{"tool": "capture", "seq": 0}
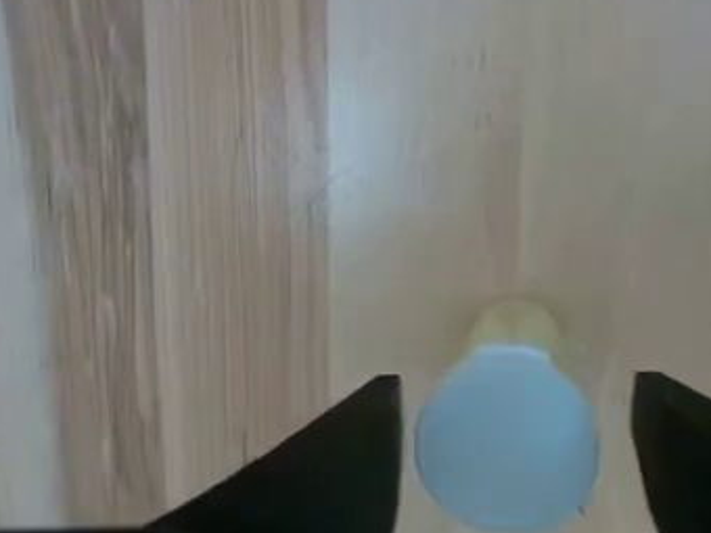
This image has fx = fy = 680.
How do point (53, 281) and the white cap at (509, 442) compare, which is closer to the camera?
white cap at (509, 442)
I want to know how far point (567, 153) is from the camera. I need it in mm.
154
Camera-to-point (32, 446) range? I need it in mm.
205
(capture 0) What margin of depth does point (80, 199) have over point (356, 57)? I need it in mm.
25
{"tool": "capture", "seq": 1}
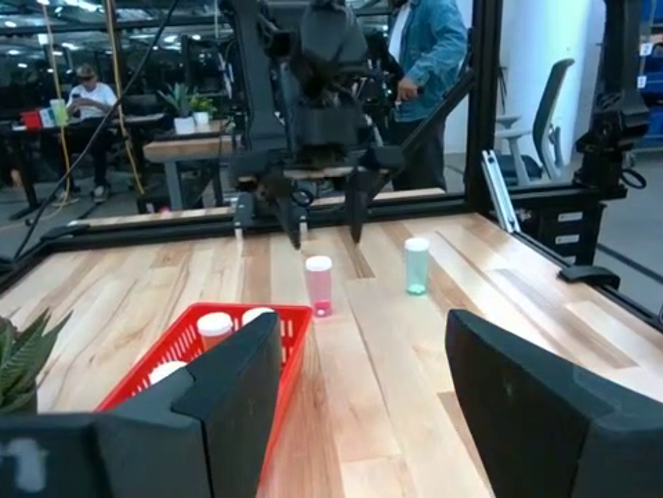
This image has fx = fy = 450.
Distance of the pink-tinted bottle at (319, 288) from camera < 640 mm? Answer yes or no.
Yes
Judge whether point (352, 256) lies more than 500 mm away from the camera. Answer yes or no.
Yes
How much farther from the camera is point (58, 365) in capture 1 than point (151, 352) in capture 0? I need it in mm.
234
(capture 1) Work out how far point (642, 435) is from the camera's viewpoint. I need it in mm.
48
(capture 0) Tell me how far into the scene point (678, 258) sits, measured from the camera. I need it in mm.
151
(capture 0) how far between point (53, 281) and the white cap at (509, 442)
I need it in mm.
144
